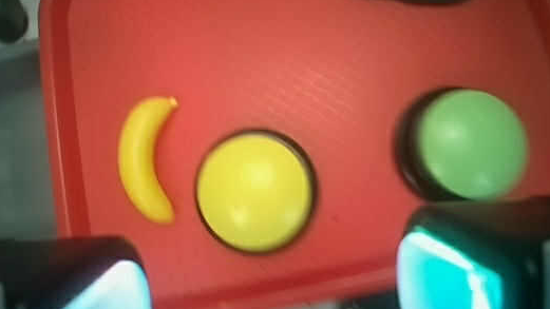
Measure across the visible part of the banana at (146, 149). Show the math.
True span ≈ 8.1 cm
Edge pixels: (144, 215), (148, 98)
Span in the image = √((148 - 144)² + (215 - 98)²) = 117 px
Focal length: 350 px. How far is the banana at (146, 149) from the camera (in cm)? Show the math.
Depth = focal length × true span / span in the image = 350 × 8.1 / 117 = 24.2 cm
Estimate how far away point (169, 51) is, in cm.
26.7
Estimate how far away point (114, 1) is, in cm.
27.5
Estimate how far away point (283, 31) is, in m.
0.268
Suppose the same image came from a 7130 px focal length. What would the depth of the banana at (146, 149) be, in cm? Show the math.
Depth = focal length × true span / span in the image = 7130 × 8.1 / 117 = 493.6 cm
